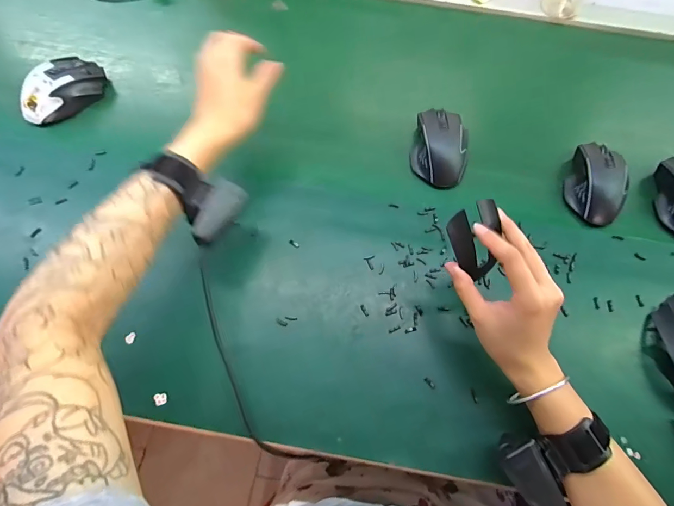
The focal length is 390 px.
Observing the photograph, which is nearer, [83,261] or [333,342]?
[83,261]

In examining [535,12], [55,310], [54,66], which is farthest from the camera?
[535,12]

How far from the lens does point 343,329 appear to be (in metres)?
0.434

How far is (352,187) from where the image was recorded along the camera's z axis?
502 millimetres

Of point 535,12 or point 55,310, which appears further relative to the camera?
point 535,12

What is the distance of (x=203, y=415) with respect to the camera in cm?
40.6

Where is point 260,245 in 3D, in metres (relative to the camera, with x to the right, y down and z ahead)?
(-0.089, -0.009, 0.477)

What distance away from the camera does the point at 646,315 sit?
425 mm

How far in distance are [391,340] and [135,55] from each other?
23.04 inches

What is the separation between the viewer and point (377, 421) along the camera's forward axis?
15.94 inches

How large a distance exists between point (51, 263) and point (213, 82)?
0.235 m

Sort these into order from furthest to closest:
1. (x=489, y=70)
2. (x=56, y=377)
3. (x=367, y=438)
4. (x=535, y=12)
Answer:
(x=489, y=70), (x=535, y=12), (x=367, y=438), (x=56, y=377)

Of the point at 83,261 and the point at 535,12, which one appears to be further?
the point at 535,12

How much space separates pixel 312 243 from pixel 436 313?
0.166m

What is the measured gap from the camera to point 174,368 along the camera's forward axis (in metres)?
0.426

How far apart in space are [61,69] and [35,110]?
6.5 cm

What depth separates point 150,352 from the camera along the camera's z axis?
0.435m

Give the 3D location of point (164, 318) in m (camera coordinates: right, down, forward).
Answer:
(-0.187, 0.072, 0.450)

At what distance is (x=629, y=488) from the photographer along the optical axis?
316 mm

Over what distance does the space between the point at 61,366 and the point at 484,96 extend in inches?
35.43

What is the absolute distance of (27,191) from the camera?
20.49 inches

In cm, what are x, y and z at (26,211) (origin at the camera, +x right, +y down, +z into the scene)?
(-37.1, -5.0, 50.8)

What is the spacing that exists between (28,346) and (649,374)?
0.563m
